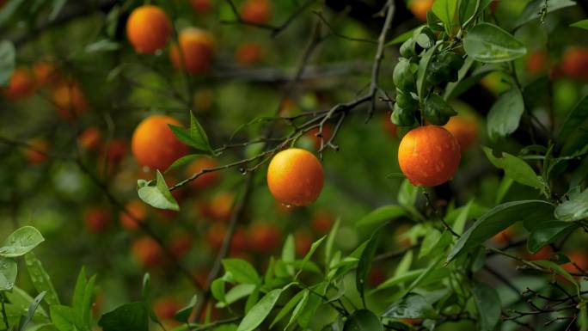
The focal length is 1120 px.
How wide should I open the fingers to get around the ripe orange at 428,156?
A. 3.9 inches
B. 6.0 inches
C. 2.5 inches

C

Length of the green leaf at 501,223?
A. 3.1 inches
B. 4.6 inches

B

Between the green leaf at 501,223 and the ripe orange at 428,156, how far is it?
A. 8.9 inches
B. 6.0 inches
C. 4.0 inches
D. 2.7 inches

C

